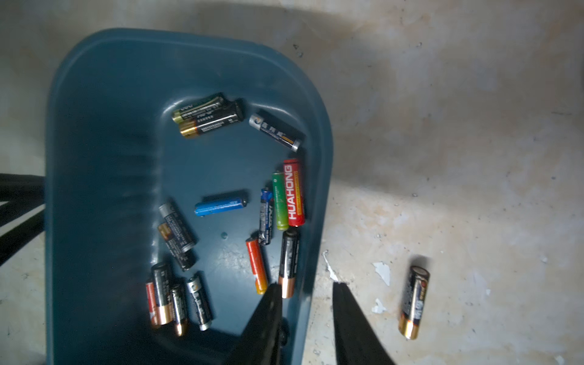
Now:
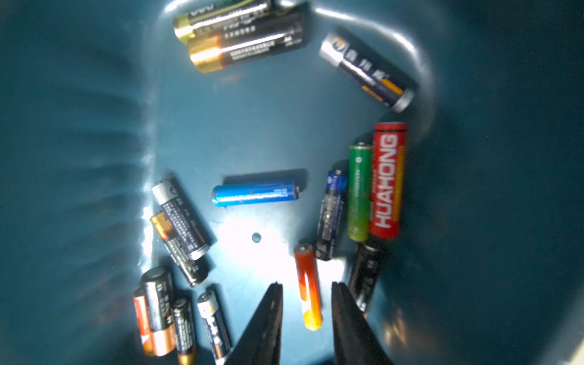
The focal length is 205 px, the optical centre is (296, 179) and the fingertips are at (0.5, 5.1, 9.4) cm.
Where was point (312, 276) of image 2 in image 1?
[258, 256]
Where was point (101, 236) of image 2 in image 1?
[126, 240]
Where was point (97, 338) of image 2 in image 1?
[120, 312]
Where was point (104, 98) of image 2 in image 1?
[133, 158]
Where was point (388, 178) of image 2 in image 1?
[290, 189]
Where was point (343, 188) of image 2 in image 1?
[269, 198]
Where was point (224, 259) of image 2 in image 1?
[204, 252]
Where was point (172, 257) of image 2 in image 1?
[170, 252]
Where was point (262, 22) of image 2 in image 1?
[216, 113]
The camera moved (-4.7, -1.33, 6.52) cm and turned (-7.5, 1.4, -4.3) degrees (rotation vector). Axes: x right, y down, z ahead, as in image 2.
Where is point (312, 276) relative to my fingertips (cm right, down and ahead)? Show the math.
Same point in image 1: (258, 256)
Lens distortion: small
Without the rotation = (258, 256) rotated by (7.5, -1.4, 4.3) degrees = (250, 224)
Shift in x = 250 - 312 = -62 px
Pixels from centre = 250 - 296 = -46 px
Depth = (focal length × move right - pixels from centre × move ahead) / shift = (205 × (-4.7) - (-46) × 6.52) / (-62) = (-963.5 - (-299.92)) / (-62) = -663.58 / (-62) = 10.7 cm
Right of the camera ≈ 0.8 cm
Down from the camera ≈ 4.7 cm
From the fingertips = (right, down, depth) - fingertips = (0.8, 4.7, 10.7) - (0.5, 5.1, 9.4) = (0.3, -0.4, 1.3) cm
Would the fingertips close on that exact spot? maybe
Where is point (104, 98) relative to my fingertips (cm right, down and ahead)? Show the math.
Same point in image 1: (133, 158)
Lens distortion: small
Without the rotation = (133, 158) rotated by (7.5, -1.4, 4.3) degrees = (123, 117)
Shift in x = 123 - 104 = 19 px
Pixels from centre = 123 - 296 = -173 px
Depth = (focal length × move right - pixels from centre × move ahead) / shift = (205 × (-4.7) - (-173) × 6.52) / 19 = (-963.5 - (-1127.96)) / 19 = 164.46 / 19 = 8.7 cm
Right of the camera ≈ -8.3 cm
Down from the camera ≈ -3.2 cm
From the fingertips = (right, down, depth) - fingertips = (-8.3, -3.2, 8.7) - (0.5, 5.1, 9.4) = (-8.8, -8.3, -0.7) cm
Would the fingertips close on that exact spot? no
